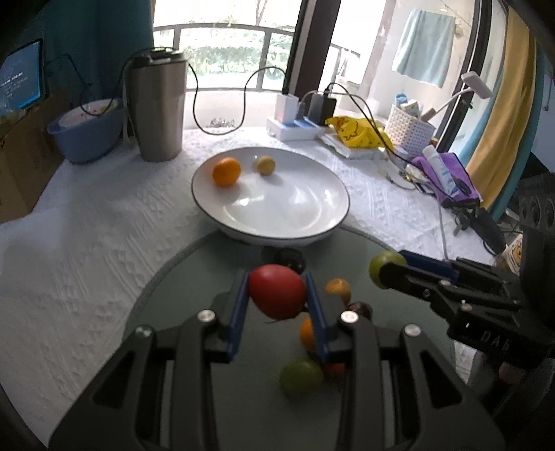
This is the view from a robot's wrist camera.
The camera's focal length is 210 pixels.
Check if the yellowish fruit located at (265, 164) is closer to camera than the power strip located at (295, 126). Yes.
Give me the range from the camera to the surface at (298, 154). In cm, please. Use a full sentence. The surface at (298, 154) is at a depth of 29.1cm.
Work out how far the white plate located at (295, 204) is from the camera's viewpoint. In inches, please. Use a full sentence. Measured from the camera, the white plate located at (295, 204) is 9.8in away.
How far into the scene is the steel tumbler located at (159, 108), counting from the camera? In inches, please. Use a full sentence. From where the picture was taken, the steel tumbler located at (159, 108) is about 8.7in away.
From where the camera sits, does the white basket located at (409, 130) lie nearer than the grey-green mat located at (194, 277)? No.
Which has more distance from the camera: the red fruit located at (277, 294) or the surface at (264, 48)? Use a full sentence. Comparing the red fruit located at (277, 294) and the surface at (264, 48), the more distant object is the surface at (264, 48).
